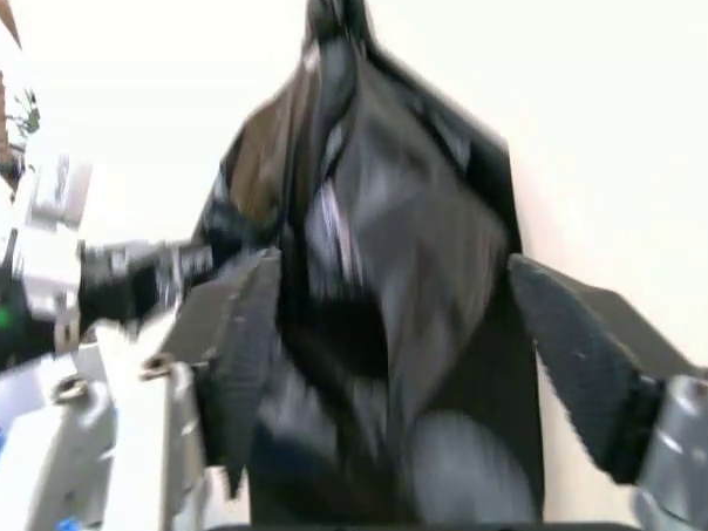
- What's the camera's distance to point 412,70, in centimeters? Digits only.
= 35.6
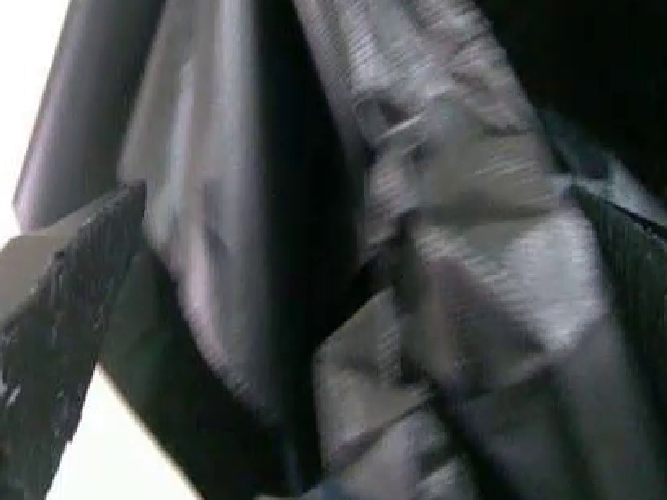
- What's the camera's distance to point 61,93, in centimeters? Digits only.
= 15.1
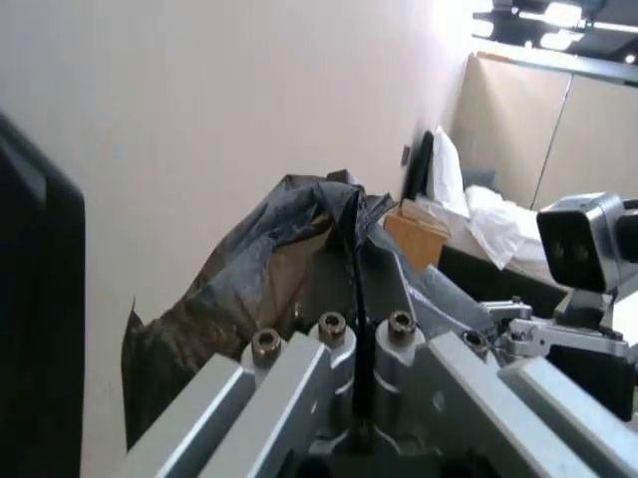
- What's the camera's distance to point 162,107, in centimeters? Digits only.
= 34.7
